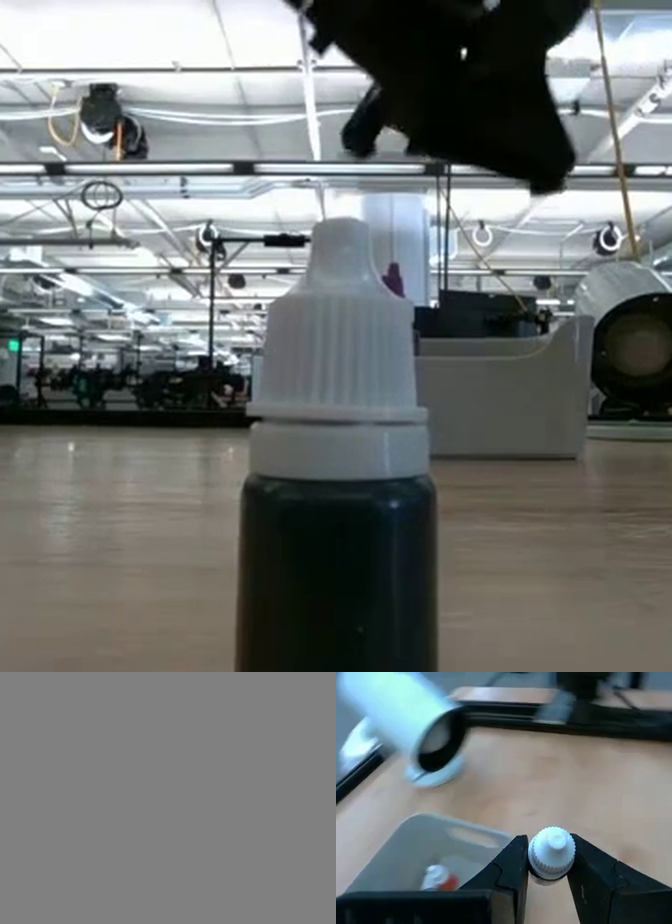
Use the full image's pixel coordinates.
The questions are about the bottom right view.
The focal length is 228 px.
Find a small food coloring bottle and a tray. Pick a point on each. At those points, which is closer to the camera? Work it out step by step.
Small food coloring bottle: pixel (551, 852), depth ≈ 7.3 cm
Tray: pixel (416, 847), depth ≈ 24.5 cm
Depths: 7.3 < 24.5
Answer: small food coloring bottle
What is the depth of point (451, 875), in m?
0.254
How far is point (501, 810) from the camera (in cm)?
31.7
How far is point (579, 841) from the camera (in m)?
0.094
